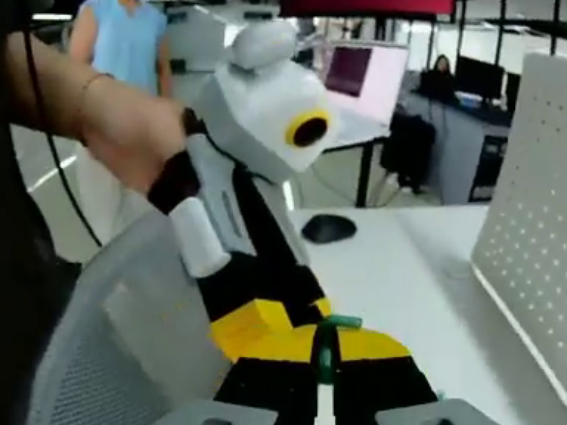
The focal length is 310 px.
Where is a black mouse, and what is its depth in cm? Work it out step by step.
Location: (324, 227)
Endpoints: (303, 228), (356, 228)
Size in pixels = 356 - 303 = 53 px
Real size ≈ 9.7 cm
Depth = focal length · real size / size in pixels = 310 · 9.7 / 53 = 56.7 cm
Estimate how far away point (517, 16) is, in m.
3.32
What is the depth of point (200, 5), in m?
4.84
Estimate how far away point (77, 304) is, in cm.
16.8
